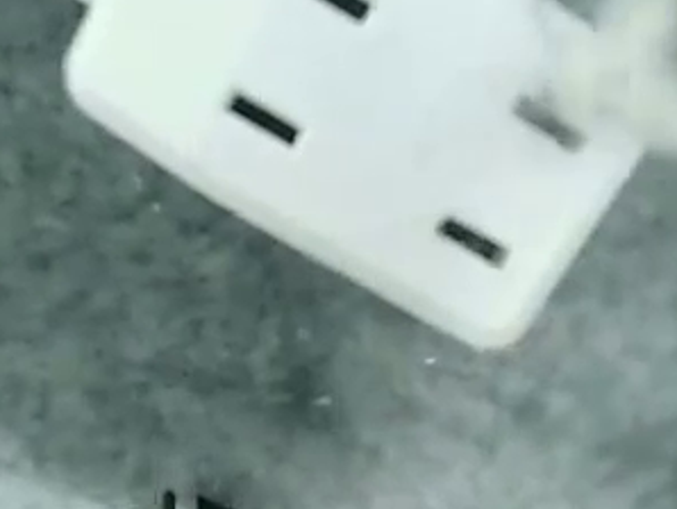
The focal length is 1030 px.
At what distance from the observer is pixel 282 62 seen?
0.086 m

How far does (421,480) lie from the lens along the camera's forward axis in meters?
0.115

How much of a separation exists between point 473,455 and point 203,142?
49 mm

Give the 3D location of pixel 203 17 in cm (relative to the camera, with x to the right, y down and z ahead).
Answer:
(-1.1, -1.9, 8.6)

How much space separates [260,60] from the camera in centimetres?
8.6

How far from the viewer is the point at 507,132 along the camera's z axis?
0.284ft

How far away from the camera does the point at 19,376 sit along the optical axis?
0.362 ft

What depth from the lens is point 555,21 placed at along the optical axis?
86mm

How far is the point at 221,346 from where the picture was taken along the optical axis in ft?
0.361

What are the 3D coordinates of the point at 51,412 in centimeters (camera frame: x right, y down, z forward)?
(-3.2, 1.7, 11.2)

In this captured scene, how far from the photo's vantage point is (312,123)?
8.7 cm

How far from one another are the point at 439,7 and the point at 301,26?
1.1cm

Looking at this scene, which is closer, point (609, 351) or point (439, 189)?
point (439, 189)

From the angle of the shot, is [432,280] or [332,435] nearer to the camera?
[432,280]

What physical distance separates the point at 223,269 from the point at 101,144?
18mm

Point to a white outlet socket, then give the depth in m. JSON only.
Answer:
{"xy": [346, 87], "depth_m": 0.086}

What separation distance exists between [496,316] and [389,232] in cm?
1.2
